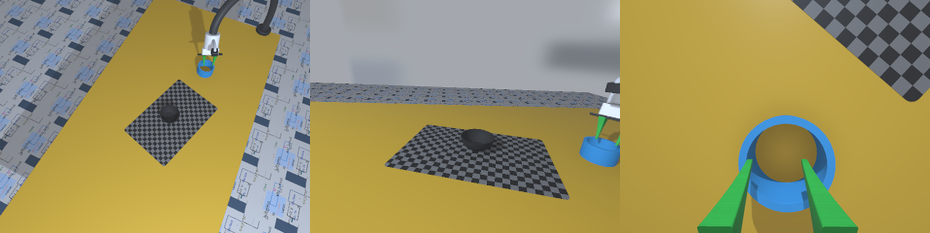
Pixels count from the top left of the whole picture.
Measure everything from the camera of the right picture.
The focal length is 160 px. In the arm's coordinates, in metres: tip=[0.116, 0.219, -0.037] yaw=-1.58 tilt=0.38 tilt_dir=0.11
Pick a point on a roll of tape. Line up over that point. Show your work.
Roll of tape: pixel (782, 191)
Going straight down, the gripper lands at: (779, 147)
Error right in the image: about 0.004 m
Error up in the image: about -0.044 m
Image right, in the arm's axes = (cos(yaw), sin(yaw)) = (cos(-1.58), sin(-1.58)) = (-0.009, -1.000)
Image up, in the arm's axes = (-sin(yaw), cos(yaw)) = (1.000, -0.009)
Move = error right * image right + error up * image up = 0.004 * (-0.009, -1.000) + (-0.044) * (1.000, -0.009) = (-0.044, -0.004) m
Target = tip + move = (0.116, 0.219) + (-0.044, -0.004) = (0.072, 0.215) m
Distance to move = sqrt((-0.044)^2 + (-0.004)^2) = 0.044 m
Lined up already (within 0.02 m)? 0.044 >= 0.02, so no
